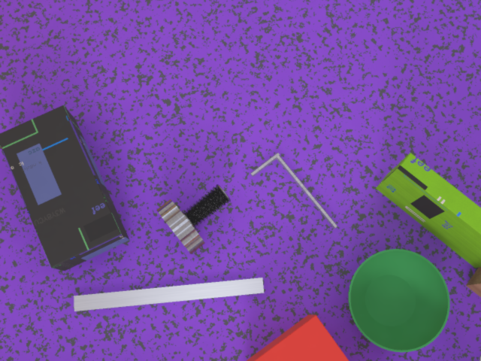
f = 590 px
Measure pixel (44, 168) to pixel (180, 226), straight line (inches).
5.0
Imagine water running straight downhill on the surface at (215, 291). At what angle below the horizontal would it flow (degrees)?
0
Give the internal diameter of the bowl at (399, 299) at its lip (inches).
3.1
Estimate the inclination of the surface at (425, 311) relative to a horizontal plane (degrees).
48
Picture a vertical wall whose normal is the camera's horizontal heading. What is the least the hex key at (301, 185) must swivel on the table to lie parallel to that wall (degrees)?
52
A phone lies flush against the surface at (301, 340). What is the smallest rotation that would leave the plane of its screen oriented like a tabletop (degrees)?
0
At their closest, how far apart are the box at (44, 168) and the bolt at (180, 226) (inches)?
1.3
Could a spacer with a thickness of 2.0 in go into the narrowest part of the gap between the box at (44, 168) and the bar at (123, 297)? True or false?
False
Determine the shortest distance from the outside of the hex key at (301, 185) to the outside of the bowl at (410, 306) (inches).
1.7
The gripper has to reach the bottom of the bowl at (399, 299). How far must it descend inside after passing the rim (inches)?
1.1
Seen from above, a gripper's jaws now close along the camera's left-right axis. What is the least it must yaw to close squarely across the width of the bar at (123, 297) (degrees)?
84
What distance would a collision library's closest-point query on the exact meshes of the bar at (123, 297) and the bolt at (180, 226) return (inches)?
1.1
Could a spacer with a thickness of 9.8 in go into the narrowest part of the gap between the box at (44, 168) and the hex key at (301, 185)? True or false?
False
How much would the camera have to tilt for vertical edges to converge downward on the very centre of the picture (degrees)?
13
